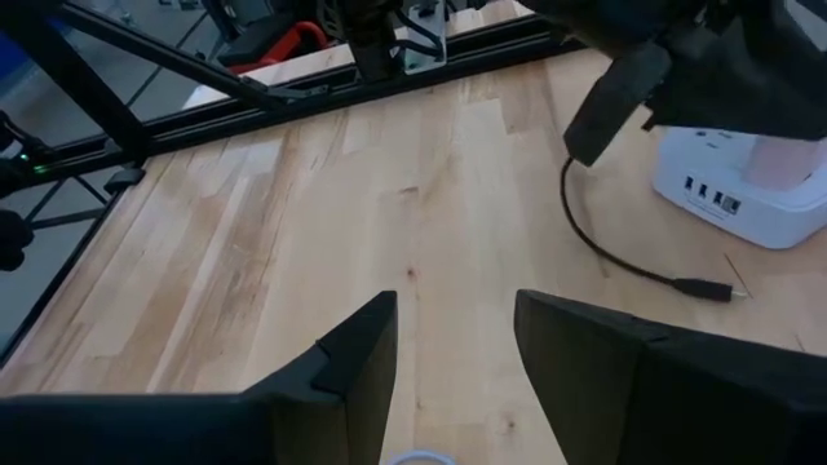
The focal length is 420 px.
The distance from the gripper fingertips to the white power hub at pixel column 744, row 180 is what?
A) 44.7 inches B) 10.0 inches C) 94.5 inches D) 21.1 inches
B
